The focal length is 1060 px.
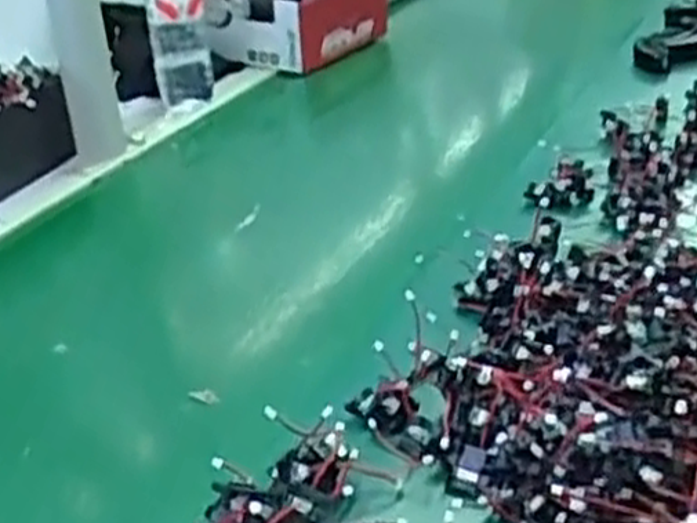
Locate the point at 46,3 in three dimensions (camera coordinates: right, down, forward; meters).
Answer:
(-0.307, -0.263, 1.052)

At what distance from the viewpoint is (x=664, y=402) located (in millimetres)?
514

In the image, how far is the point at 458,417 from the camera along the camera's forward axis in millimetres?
565

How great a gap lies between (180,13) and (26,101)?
252 millimetres

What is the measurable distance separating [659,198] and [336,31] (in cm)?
68.3

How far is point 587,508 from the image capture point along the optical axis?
48.5 cm

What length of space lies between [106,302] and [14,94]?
242mm

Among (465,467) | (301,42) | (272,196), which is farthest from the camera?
(301,42)

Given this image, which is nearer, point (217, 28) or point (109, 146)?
point (109, 146)

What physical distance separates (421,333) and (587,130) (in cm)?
38.9

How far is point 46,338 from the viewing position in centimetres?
107.4

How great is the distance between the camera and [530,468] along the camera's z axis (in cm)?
51.4

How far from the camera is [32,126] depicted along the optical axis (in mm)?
1030

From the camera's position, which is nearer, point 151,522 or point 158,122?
point 151,522

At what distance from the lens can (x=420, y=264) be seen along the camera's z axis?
2.376ft

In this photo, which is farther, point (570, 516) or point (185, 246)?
point (185, 246)

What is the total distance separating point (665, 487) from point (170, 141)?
83.5 cm

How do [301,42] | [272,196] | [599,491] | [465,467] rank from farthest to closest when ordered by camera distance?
[301,42], [272,196], [465,467], [599,491]

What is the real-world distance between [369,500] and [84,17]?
0.690 meters

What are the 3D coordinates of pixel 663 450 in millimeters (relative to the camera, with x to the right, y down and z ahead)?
(137, 83, 478)

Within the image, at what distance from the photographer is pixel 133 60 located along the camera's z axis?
1399 millimetres

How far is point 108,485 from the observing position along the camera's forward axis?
1.115m

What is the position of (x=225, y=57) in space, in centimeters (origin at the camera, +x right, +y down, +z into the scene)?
(-16.2, -27.1, 139.2)
